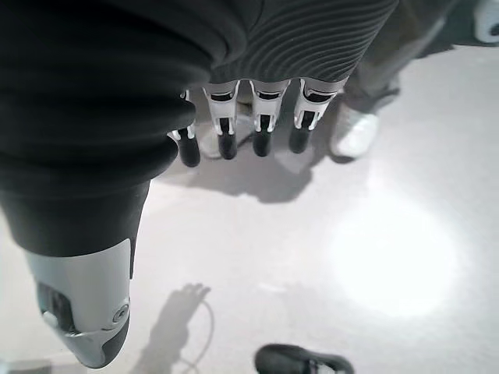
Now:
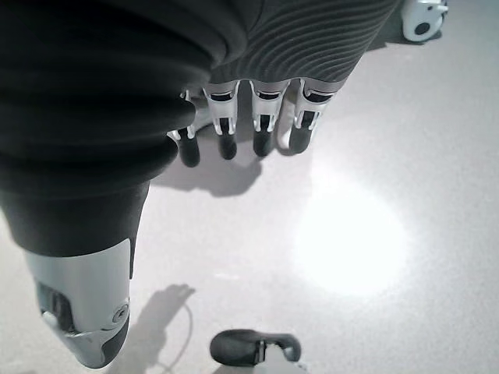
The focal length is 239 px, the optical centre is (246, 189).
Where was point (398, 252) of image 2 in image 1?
[468, 278]
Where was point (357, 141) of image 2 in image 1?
[421, 150]
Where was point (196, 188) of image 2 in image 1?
[243, 193]
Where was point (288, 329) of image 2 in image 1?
[339, 351]
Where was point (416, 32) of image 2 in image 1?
[492, 33]
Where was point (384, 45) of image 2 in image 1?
[452, 47]
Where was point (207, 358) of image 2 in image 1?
[250, 370]
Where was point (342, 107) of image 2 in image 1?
[403, 113]
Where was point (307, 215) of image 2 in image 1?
[362, 229]
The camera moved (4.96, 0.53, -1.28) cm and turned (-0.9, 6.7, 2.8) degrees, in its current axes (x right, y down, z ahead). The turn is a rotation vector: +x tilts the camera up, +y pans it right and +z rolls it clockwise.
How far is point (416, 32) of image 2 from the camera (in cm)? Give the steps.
Same point in image 1: (492, 33)
Lens distortion: too large to triangulate
Depth ≈ 70.7 cm
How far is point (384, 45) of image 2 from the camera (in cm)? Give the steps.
Same point in image 1: (452, 47)
Lens distortion: small
Corrected for the turn = (452, 47) rotated by (0.9, -6.7, -2.8) degrees = (403, 46)
Parallax in x = 403 - 384 = 19 px
Pixels from centre = 403 - 246 = 157 px
Depth = (focal length * move right - pixels from centre * move ahead) / parallax = (239 * 4.96 - 157 * (-1.28)) / 19 = (1185.44 - (-200.96)) / 19 = 1386.4 / 19 = 73.0 cm
